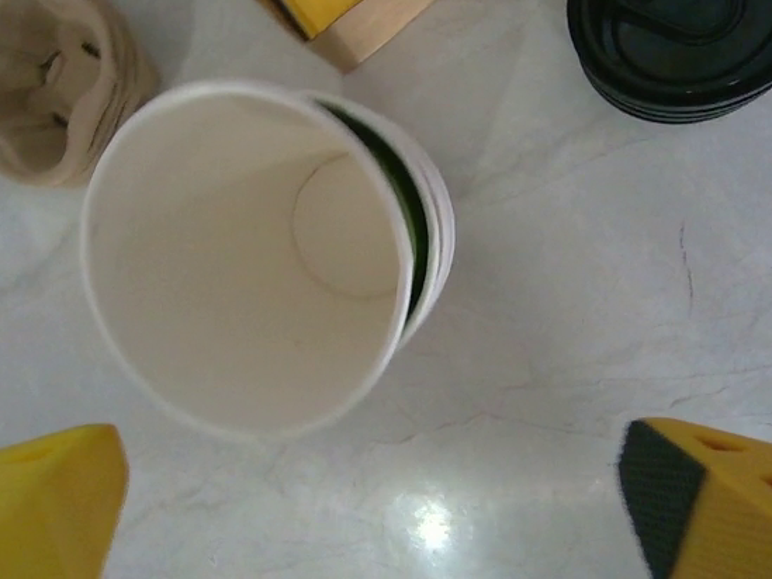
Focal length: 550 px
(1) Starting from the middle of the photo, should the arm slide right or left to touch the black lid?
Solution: Right.
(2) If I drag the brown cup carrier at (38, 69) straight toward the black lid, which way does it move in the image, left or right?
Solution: Right.
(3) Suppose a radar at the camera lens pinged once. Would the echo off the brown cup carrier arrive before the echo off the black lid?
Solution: No.
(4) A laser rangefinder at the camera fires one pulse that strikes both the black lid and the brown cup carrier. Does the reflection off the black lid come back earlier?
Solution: Yes.
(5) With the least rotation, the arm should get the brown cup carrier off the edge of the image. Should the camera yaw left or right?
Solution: Right.
